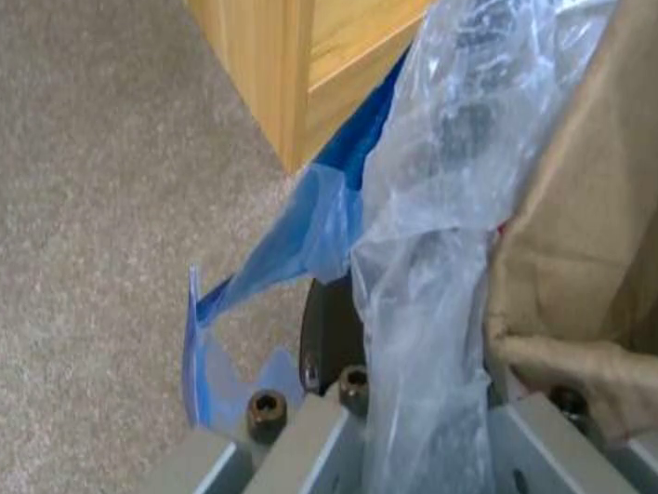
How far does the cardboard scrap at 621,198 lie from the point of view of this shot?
11.6 cm
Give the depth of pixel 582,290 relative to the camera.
11.7 cm
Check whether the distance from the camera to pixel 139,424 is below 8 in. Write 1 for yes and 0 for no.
0
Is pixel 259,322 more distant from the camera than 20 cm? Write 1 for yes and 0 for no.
1
